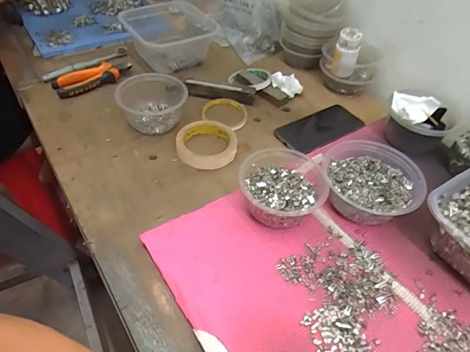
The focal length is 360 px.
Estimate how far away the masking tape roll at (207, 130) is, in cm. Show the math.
Opposite edges: (175, 144), (237, 144)
Actual size parallel to the image plane ≈ 10.3 cm
Apparent size = 237 - 175 = 62 px
Distance from the camera = focal length * actual size / apparent size = 360 * 10.3 / 62 = 59.8 cm
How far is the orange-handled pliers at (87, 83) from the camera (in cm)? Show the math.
Opposite edges: (53, 89), (131, 63)
Actual size parallel to the image plane ≈ 15.8 cm
Apparent size = sqrt((131 - 53)^2 + (89 - 63)^2) = 82 px
Distance from the camera = focal length * actual size / apparent size = 360 * 15.8 / 82 = 69.4 cm
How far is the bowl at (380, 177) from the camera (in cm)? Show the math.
Opposite edges: (327, 181), (426, 181)
Actual size parallel to the image plane ≈ 14.1 cm
Apparent size = 426 - 327 = 99 px
Distance from the camera = focal length * actual size / apparent size = 360 * 14.1 / 99 = 51.3 cm
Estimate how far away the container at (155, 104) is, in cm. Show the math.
Opposite edges: (114, 96), (188, 96)
Actual size parallel to the image plane ≈ 12.8 cm
Apparent size = 188 - 114 = 74 px
Distance from the camera = focal length * actual size / apparent size = 360 * 12.8 / 74 = 62.3 cm
